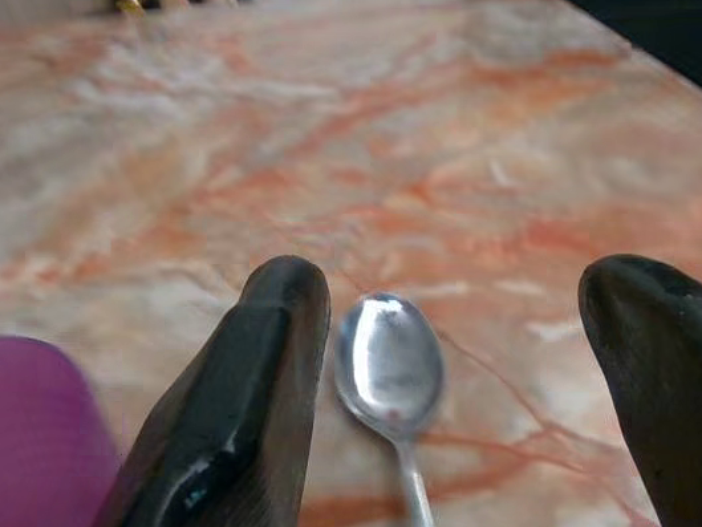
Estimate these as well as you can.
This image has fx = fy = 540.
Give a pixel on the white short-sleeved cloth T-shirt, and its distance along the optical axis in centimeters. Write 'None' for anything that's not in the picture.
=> None
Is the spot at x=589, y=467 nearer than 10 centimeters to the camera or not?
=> No
